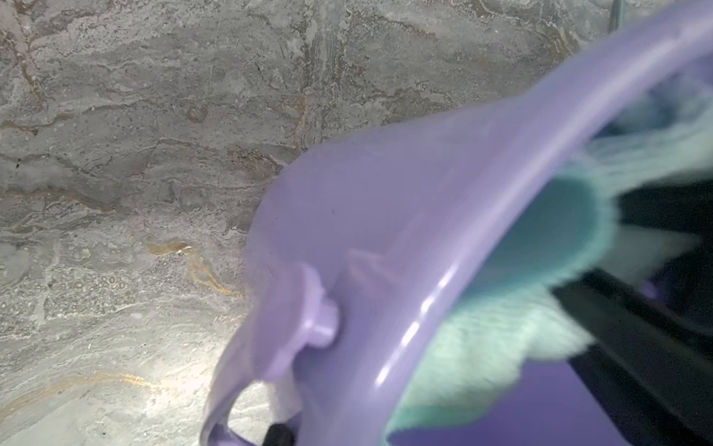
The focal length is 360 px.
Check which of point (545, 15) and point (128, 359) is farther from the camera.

point (545, 15)

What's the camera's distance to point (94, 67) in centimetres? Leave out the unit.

21

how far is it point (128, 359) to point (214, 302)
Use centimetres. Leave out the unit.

7

